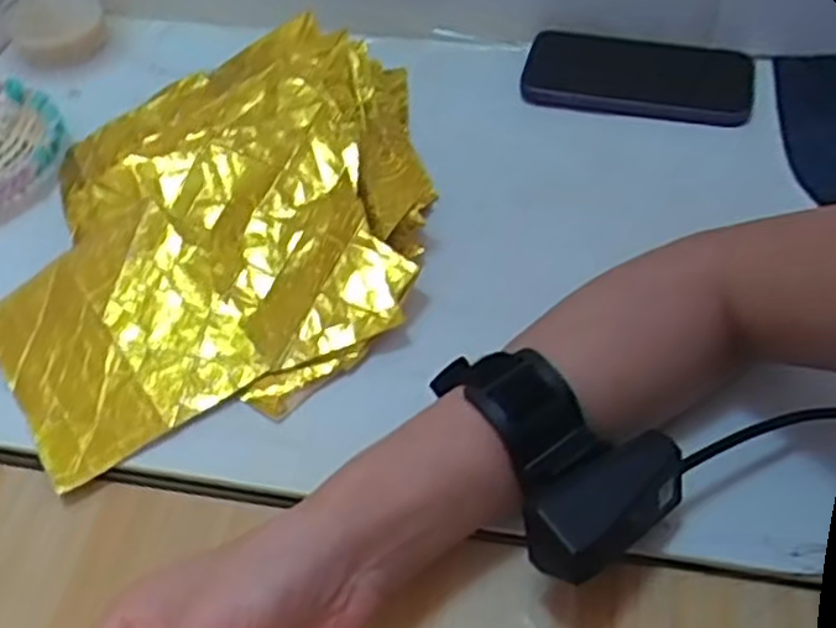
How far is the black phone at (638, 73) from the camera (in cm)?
58.5
